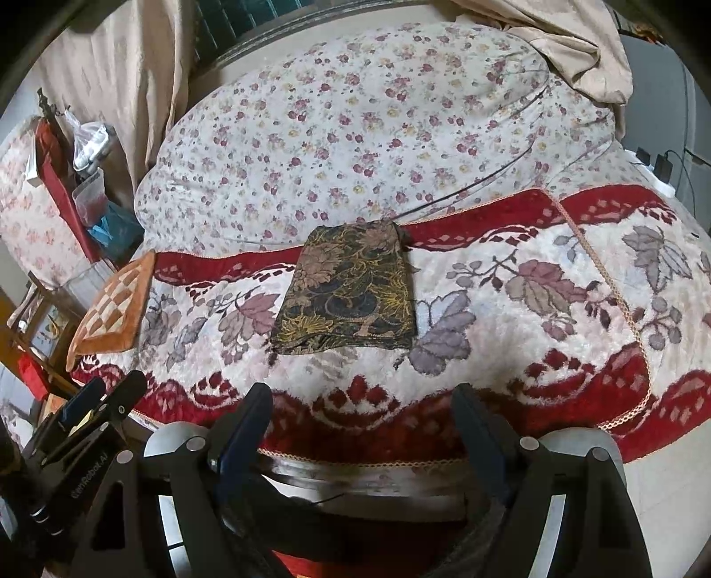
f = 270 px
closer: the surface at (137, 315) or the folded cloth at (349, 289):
the folded cloth at (349, 289)
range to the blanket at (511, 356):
315mm
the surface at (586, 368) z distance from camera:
257mm
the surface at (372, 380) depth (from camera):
364mm
